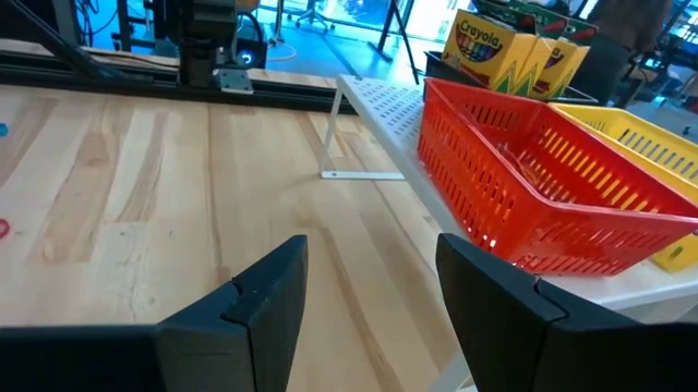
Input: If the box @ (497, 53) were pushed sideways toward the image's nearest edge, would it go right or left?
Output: right
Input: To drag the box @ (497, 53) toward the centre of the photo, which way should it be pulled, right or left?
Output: left
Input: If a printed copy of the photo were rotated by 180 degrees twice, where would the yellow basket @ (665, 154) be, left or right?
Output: right
